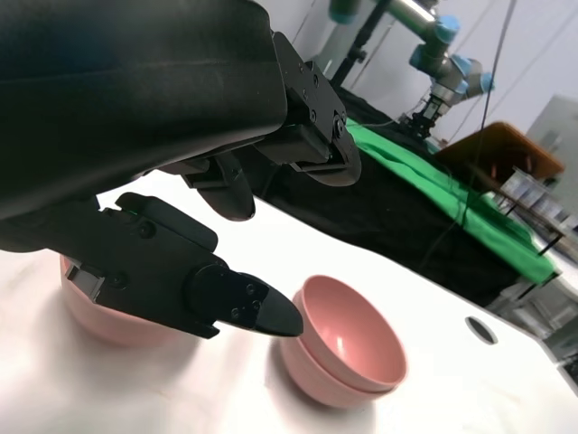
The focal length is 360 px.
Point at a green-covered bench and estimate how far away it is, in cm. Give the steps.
Location: (433, 181)
Endpoints: (367, 128), (553, 273)
Span in the image = sqrt((553 - 367)^2 + (273 - 128)^2) = 236 px
Physical span: about 63.2 cm
Depth = focal length * physical span / span in the image = 360 * 63.2 / 236 = 96.4 cm
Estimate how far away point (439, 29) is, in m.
1.055
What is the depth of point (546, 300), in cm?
234.7
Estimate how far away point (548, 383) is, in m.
0.593
